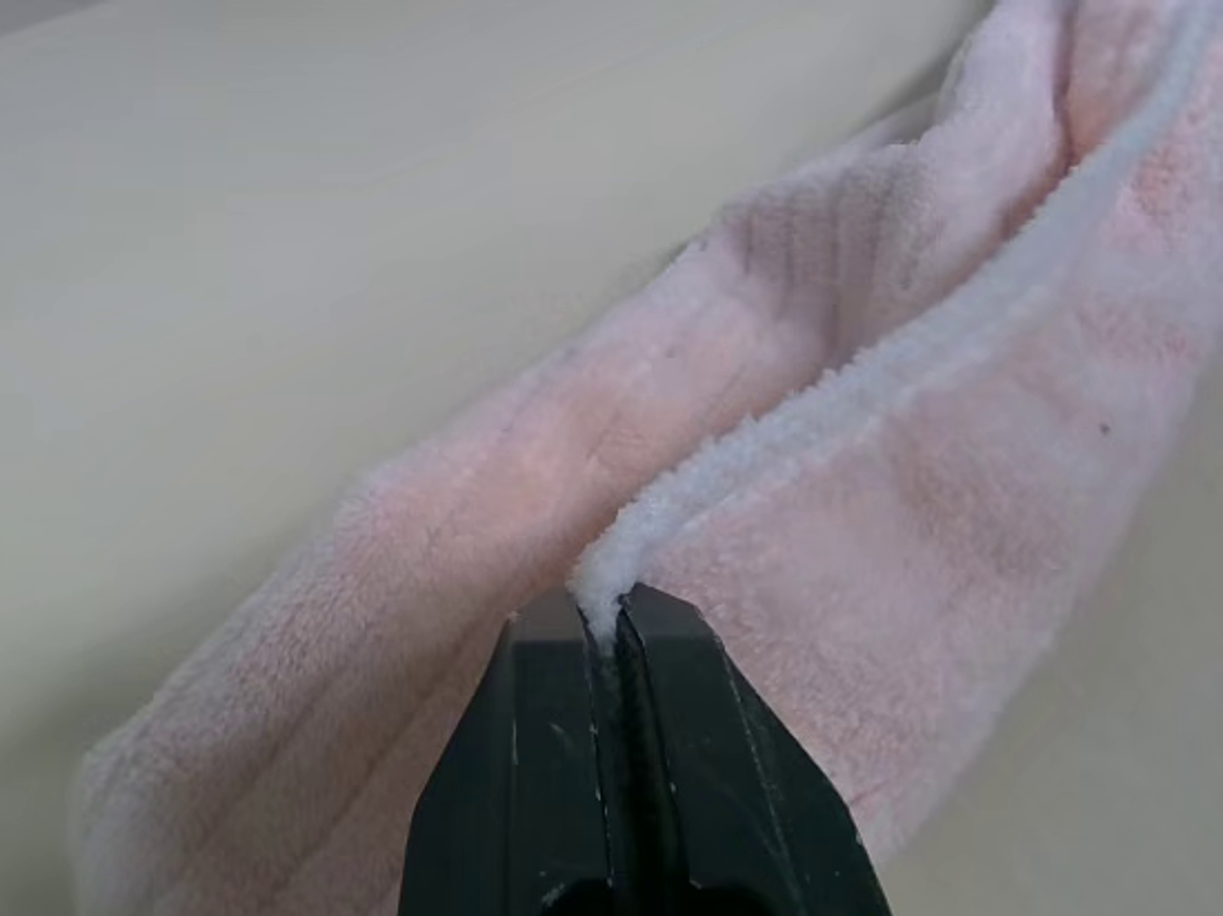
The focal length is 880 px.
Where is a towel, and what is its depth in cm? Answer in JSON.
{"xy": [875, 427], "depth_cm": 11.7}
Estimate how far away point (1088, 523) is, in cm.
12.6
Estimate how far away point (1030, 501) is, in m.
0.12
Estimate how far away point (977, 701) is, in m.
0.11
